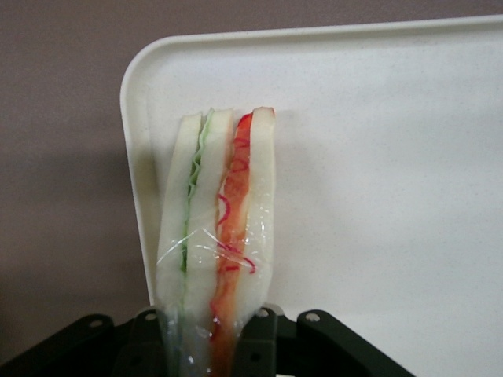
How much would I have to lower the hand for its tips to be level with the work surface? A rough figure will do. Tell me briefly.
The fingertips are 4 centimeters off the work surface.
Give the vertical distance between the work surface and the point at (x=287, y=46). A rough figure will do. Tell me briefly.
Relative to the work surface, the height of the point at (x=287, y=46) is 0 centimeters.
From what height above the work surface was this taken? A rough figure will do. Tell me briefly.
The lens's height over the work surface is 18 centimeters.
